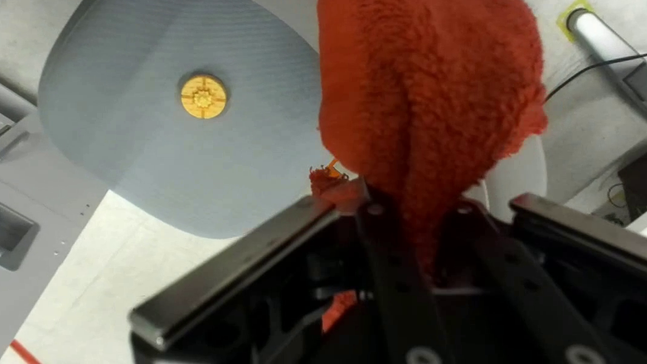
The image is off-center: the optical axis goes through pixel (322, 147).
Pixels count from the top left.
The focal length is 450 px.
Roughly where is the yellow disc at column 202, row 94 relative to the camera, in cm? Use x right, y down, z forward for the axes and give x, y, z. (-18.5, -8.1, 70.8)
